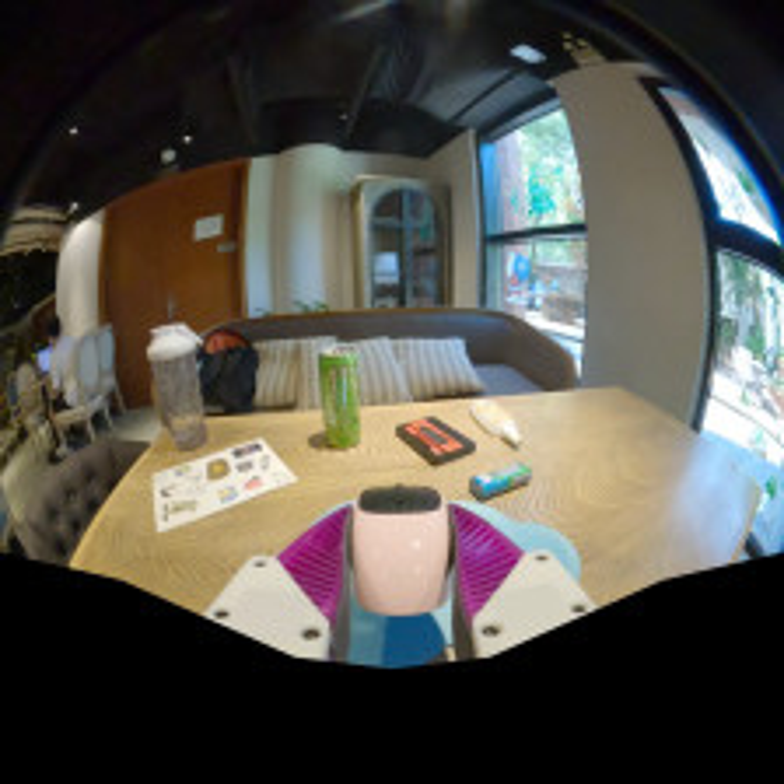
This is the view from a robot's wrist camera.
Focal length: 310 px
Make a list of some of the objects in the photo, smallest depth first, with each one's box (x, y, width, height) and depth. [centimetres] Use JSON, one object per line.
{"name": "blue small packet", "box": [469, 462, 63, 38], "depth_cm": 36.0}
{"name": "white sticker sheet", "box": [150, 438, 148, 94], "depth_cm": 37.5}
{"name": "clear plastic shaker bottle", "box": [147, 322, 59, 130], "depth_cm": 38.2}
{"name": "green can", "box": [318, 343, 42, 105], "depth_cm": 42.7}
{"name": "black and red box", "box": [396, 416, 80, 50], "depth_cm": 45.6}
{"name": "white plastic tube", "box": [469, 399, 53, 49], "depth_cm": 54.0}
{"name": "striped pillow", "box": [298, 336, 38, 74], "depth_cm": 114.8}
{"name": "black backpack", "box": [200, 346, 59, 67], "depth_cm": 115.4}
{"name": "striped pillow", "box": [350, 336, 63, 70], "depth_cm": 122.7}
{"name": "striped pillow", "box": [396, 336, 90, 66], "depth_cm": 128.6}
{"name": "striped pillow", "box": [256, 340, 42, 70], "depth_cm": 134.9}
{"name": "brown sofa", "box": [203, 308, 375, 88], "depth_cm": 152.2}
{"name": "glass door cabinet", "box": [354, 178, 98, 130], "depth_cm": 239.4}

